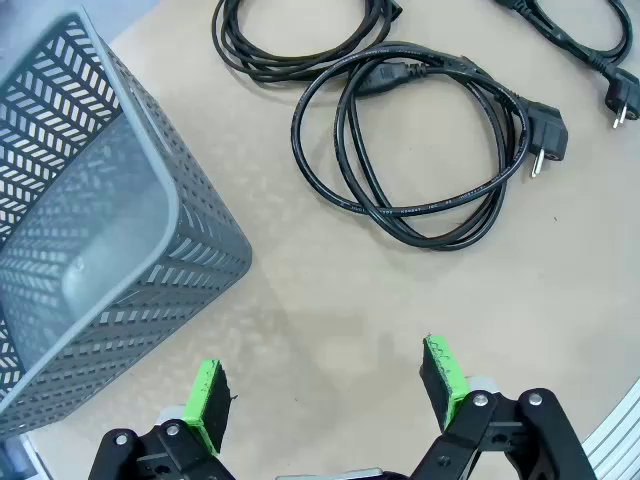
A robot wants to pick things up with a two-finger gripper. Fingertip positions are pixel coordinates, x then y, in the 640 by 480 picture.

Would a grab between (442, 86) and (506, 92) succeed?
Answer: No

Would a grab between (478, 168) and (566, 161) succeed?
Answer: Yes

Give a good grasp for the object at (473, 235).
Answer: [[465, 142], [533, 198]]

